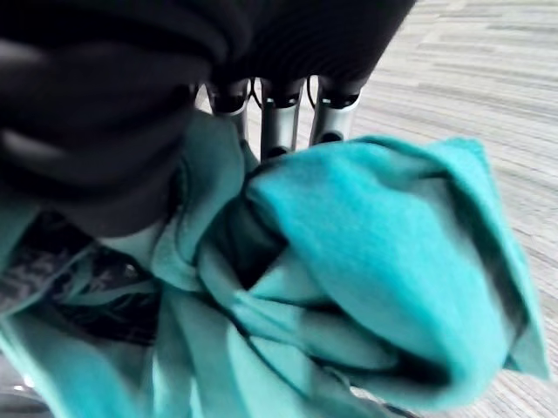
In this picture, how far from the camera is pixel x=214, y=111? Answer: 10.3 cm.
Pixel x=445, y=298 closer than 4 cm to the lens? Answer: Nope.
What is the distance between pixel x=370, y=336 and pixel x=207, y=367, measured point to point? Answer: 4.3 cm.
Is pixel x=370, y=336 nearer than 9 cm to the camera or not? Answer: Yep.
Would you say pixel x=378, y=364 sits under 3 cm away from the camera? Answer: Nope.
